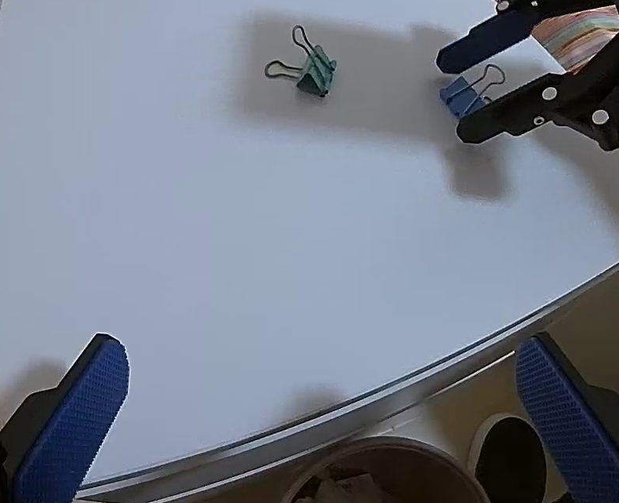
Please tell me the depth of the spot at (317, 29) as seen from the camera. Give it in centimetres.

The depth is 25.2 cm.

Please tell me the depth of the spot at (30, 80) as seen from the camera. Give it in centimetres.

The depth is 20.2 cm.

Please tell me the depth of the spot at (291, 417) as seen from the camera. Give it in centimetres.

The depth is 14.8 cm.

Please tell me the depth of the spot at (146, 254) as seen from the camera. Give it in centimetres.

The depth is 16.7 cm.

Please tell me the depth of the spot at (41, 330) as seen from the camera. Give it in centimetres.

The depth is 14.6 cm.

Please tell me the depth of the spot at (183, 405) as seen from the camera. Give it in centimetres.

The depth is 14.4 cm.

